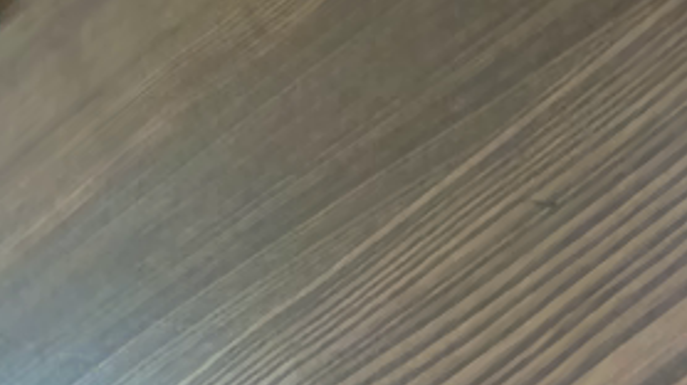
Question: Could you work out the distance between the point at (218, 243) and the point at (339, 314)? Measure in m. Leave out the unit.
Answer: 0.08

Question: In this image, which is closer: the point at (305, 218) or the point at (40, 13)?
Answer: point at (305, 218)

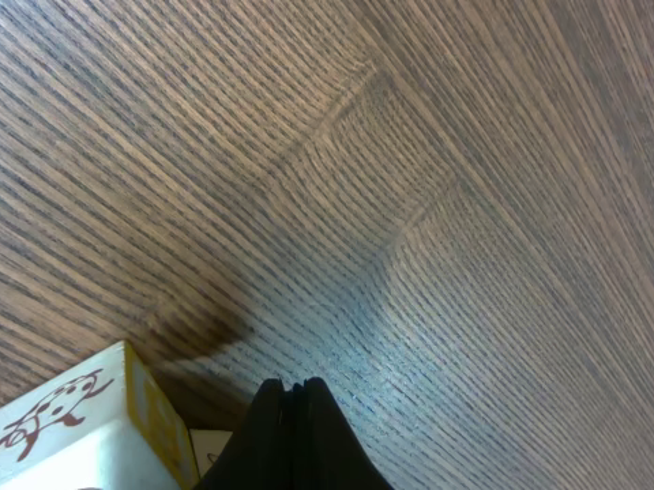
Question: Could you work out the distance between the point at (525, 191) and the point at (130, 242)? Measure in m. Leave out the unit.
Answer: 0.11

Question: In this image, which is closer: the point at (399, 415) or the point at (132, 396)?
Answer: point at (132, 396)

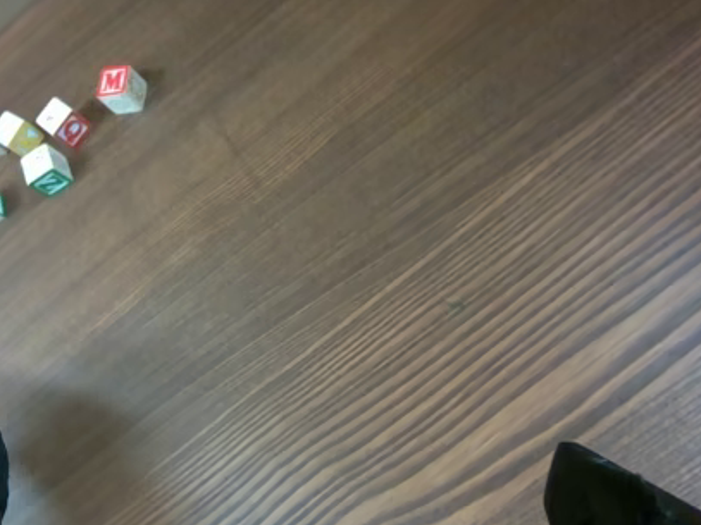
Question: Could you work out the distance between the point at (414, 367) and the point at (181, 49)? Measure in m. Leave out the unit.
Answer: 0.35

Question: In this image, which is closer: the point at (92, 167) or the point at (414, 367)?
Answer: point at (414, 367)

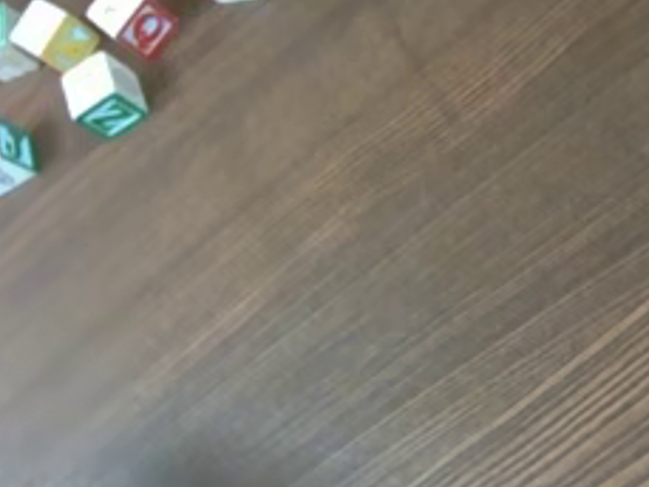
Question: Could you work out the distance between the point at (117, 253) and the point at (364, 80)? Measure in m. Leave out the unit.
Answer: 0.16

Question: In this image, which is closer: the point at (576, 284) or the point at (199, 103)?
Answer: point at (576, 284)

